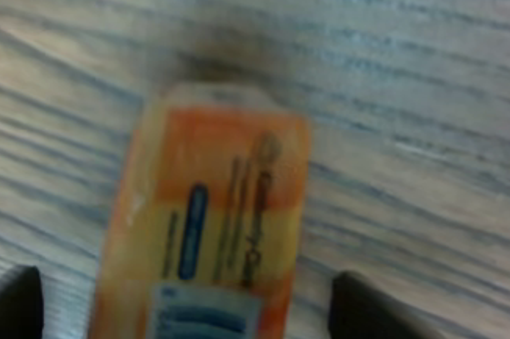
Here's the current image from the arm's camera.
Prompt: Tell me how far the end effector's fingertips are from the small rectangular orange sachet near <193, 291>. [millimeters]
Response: 26 millimeters

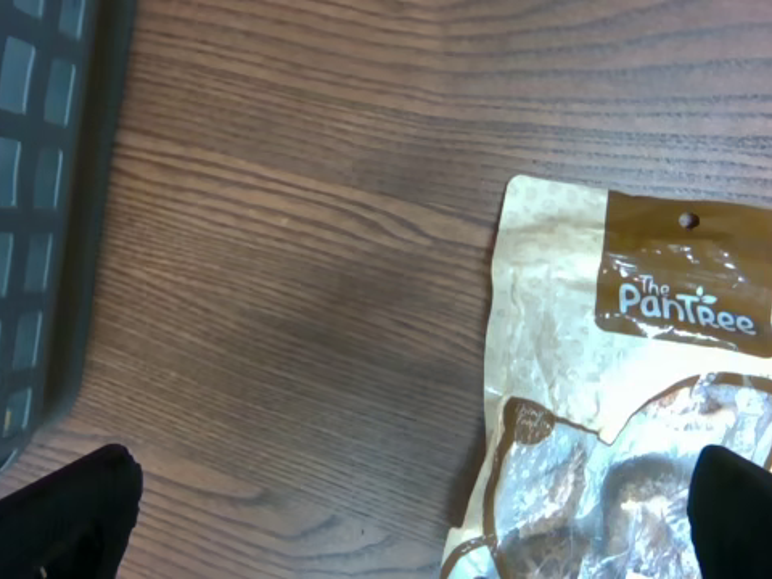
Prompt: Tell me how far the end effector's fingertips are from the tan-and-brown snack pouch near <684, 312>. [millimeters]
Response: 161 millimeters

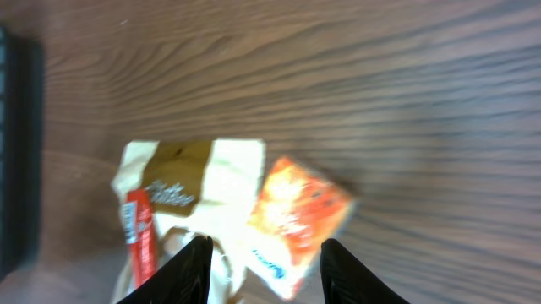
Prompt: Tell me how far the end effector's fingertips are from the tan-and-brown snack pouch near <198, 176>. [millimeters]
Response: 134 millimeters

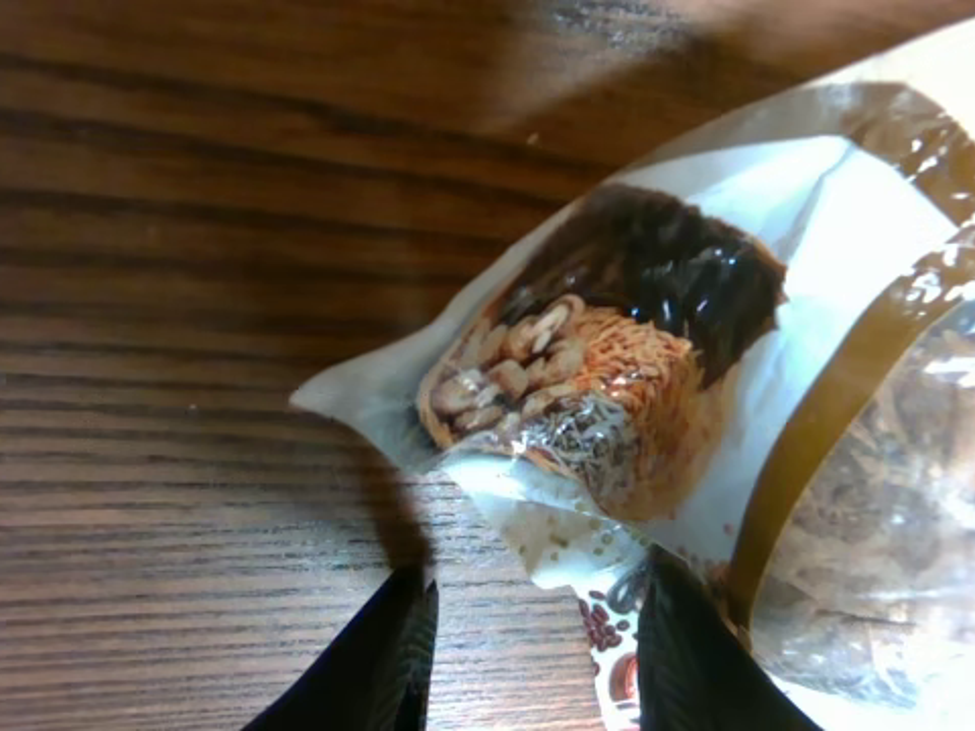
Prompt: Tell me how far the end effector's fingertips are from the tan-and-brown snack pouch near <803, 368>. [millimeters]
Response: 50 millimeters

